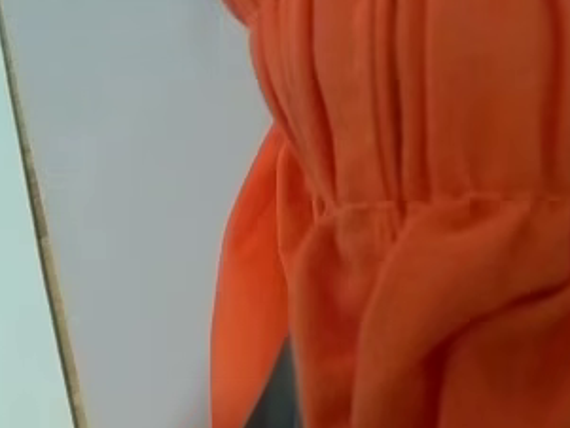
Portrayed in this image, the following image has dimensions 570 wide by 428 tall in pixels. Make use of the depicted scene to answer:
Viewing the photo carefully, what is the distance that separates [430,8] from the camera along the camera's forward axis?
0.062 meters

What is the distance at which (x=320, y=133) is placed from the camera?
66 millimetres

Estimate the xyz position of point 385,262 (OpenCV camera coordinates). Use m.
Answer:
(0.008, 0.004, 0.060)

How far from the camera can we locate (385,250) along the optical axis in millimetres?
61

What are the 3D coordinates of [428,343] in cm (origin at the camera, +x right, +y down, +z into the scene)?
(1.1, 1.0, 5.7)

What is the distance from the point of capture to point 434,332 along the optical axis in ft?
0.188

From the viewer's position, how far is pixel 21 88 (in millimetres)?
365

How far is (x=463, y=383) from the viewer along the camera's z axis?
5.8 cm

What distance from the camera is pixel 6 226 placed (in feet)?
1.121

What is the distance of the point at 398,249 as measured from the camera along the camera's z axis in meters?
0.059

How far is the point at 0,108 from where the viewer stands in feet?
1.197
